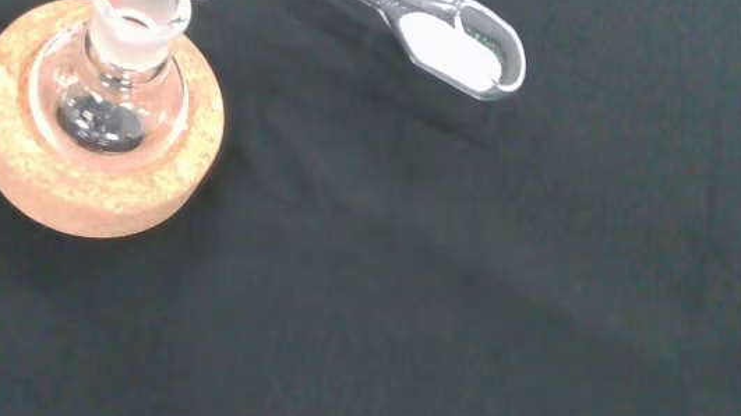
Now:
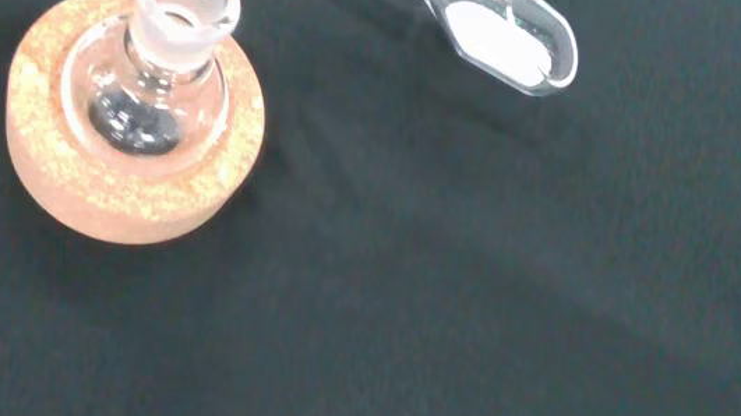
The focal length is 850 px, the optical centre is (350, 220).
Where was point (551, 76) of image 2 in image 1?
[501, 81]
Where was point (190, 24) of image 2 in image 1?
[145, 26]
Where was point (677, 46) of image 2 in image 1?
[623, 54]
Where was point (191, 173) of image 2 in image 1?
[153, 169]
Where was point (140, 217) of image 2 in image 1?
[104, 209]
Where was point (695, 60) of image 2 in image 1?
[640, 67]
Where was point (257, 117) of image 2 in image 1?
[217, 118]
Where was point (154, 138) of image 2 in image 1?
[118, 137]
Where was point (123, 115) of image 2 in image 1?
[87, 114]
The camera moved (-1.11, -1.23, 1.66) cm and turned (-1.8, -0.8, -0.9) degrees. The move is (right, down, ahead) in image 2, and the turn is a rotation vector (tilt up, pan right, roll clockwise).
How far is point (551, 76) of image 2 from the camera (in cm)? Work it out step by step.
In image 1: (501, 81)
Lens distortion: small
Corrected for the turn = (501, 81) rotated by (1.8, 0.8, 0.9) degrees = (517, 56)
Shift in x = 517 - 551 = -34 px
Pixels from centre = 517 - 350 = 167 px
Depth = (focal length * move right - pixels from centre * move ahead) / shift = (850 * (-1.11) - 167 * 1.66) / (-34) = (-943.5 - 277.22) / (-34) = -1220.72 / (-34) = 35.9 cm
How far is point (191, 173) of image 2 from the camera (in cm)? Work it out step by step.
In image 1: (153, 169)
Lens distortion: small
Corrected for the turn = (153, 169) rotated by (1.8, 0.8, 0.9) degrees = (166, 139)
Shift in y = 139 - 173 = -34 px
Pixels from centre = 139 - 220 = -81 px
Depth = (focal length * move down - pixels from centre * move ahead) / shift = (850 * (-1.23) - (-81) * 1.66) / (-34) = (-1045.5 - (-134.46)) / (-34) = -911.04 / (-34) = 26.8 cm
